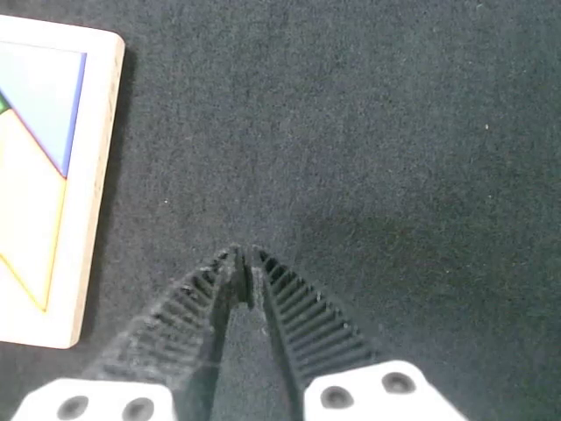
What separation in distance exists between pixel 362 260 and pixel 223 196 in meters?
0.061

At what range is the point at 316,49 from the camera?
0.163 m

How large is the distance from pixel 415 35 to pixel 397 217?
77 millimetres

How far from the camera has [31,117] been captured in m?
0.148

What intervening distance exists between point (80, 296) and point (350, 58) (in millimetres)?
142

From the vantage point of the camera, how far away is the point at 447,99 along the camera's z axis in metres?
0.165

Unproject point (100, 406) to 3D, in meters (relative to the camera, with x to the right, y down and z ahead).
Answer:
(-0.033, 0.035, 0.070)

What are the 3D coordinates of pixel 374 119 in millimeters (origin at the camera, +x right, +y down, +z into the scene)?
(35, -37, 163)

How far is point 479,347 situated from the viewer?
159 mm

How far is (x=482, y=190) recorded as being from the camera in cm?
16.3

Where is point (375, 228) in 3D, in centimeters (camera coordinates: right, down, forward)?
(3.5, 0.7, 16.0)

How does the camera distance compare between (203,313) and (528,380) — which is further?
(528,380)

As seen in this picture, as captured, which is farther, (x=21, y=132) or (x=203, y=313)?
(x=21, y=132)

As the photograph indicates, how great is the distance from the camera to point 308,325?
3.69 inches

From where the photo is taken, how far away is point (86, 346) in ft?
0.501

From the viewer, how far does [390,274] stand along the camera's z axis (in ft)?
0.521

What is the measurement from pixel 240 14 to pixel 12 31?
3.42 inches

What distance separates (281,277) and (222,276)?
0.67 inches

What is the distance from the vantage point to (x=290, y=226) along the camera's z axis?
15.8cm

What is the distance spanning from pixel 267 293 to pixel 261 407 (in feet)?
0.235
